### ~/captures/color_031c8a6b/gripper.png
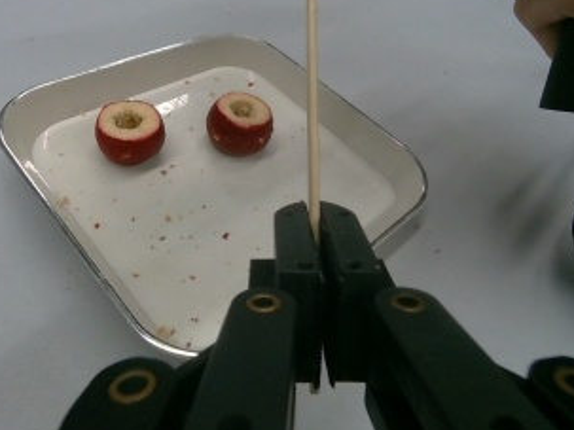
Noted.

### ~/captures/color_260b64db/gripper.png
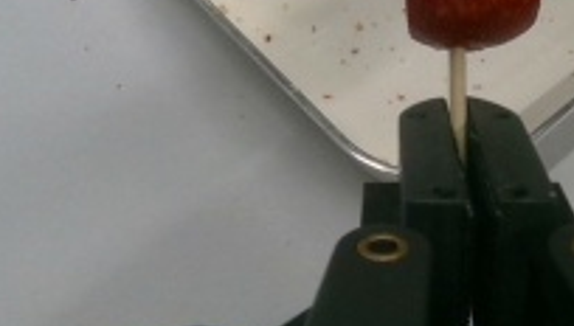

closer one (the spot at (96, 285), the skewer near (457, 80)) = The skewer near (457, 80)
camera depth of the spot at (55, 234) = 0.159 m
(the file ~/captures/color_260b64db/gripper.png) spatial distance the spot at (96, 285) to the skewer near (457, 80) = 0.100 m
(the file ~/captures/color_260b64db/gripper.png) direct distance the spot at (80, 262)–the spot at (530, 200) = 0.115 m
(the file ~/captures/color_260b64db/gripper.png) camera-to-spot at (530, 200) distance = 0.071 m
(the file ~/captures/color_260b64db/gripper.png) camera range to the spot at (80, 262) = 0.155 m
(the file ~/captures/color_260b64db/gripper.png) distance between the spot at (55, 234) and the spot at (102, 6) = 0.076 m
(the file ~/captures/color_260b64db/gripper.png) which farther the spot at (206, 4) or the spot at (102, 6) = The spot at (102, 6)
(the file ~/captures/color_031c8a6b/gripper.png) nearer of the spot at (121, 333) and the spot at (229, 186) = The spot at (121, 333)
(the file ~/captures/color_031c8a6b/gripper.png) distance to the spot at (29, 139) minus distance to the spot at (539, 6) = 0.037 m
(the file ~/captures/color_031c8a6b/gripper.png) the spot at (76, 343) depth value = 0.135 m
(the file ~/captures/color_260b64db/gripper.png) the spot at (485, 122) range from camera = 0.089 m
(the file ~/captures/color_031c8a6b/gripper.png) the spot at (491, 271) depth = 0.194 m
